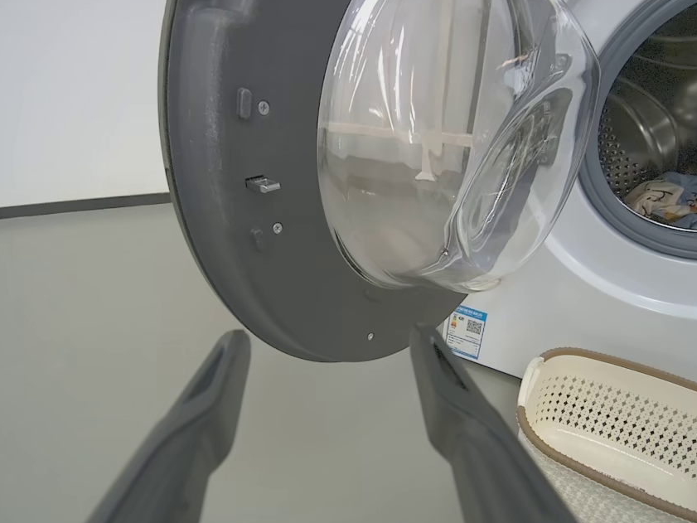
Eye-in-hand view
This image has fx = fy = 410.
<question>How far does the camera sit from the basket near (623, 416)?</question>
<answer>Its depth is about 0.577 metres.</answer>
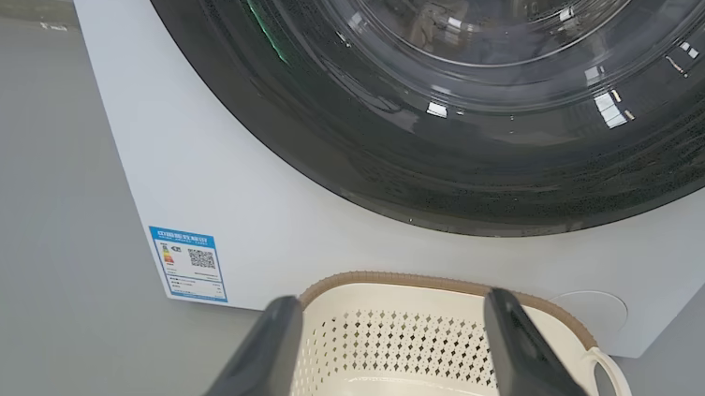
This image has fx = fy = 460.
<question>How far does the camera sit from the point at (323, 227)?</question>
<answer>Its depth is about 0.435 metres.</answer>
